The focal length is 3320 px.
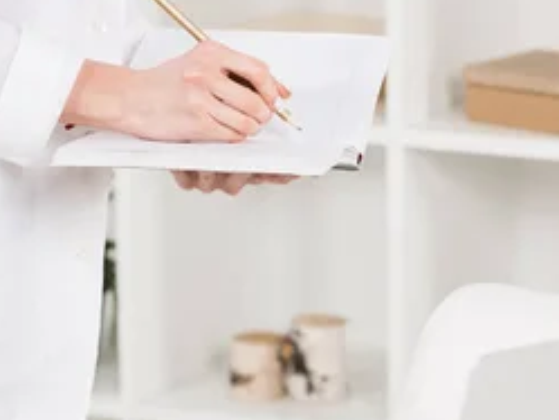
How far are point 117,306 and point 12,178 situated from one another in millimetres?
1938

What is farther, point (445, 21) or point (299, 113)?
point (445, 21)

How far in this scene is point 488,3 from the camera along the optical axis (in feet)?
16.9

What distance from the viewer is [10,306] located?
3.30 meters

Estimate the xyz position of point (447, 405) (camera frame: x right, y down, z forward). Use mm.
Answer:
(165, 192, 3266)

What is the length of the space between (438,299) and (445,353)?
1727mm

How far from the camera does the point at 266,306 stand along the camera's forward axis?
18.4 feet

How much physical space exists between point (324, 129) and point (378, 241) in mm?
2418

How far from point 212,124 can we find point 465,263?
6.97ft

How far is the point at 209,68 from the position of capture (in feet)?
10.1

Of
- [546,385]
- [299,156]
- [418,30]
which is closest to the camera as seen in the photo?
[546,385]

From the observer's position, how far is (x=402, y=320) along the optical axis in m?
4.92

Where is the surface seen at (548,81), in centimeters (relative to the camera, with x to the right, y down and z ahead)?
(38, -18, 474)

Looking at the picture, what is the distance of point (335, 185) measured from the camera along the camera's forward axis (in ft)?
18.2

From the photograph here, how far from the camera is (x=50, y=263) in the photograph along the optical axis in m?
3.32

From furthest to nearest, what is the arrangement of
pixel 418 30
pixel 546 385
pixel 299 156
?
1. pixel 418 30
2. pixel 299 156
3. pixel 546 385

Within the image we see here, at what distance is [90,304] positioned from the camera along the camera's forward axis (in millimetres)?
3345

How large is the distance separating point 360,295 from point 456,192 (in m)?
0.54

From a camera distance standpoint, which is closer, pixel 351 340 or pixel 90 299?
pixel 90 299

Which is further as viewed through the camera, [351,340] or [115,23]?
[351,340]

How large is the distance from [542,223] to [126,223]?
71 cm

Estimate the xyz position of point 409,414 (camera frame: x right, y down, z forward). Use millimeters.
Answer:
(128, 201, 3276)

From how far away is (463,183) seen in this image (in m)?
5.11
